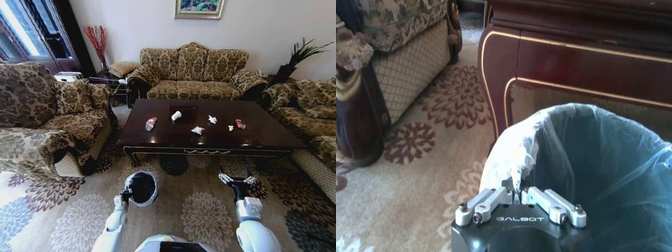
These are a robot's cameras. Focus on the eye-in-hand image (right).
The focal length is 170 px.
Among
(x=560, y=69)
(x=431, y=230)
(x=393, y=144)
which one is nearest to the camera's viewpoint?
(x=560, y=69)

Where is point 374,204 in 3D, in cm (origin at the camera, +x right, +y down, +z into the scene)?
(-45.1, 20.5, 59.7)

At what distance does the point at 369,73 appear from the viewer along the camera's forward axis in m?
0.628

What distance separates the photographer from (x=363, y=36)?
0.525 metres

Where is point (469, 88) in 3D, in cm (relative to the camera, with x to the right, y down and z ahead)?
(-22.4, -18.1, 110.9)

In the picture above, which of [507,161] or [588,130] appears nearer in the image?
[507,161]

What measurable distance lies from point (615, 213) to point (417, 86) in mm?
963

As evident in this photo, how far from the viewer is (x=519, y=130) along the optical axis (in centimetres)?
21.7

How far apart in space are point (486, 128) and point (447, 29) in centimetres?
61.9

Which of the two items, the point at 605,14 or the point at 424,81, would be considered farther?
the point at 424,81

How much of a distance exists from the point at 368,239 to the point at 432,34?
783mm

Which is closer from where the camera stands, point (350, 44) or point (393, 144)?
point (350, 44)

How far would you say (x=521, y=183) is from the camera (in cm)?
18.4

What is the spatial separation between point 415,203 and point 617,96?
0.712 meters

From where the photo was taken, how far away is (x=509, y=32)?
0.470m

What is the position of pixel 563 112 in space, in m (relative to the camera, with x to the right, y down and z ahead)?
(0.085, -0.014, 0.241)

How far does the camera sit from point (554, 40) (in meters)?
0.457

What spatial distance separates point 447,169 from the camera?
715 mm

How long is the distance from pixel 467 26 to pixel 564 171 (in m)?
1.909

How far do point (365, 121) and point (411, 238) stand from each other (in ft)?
1.182

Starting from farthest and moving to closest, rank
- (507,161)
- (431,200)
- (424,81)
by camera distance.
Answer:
(424,81)
(431,200)
(507,161)

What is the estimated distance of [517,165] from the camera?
194mm

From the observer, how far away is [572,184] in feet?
0.836
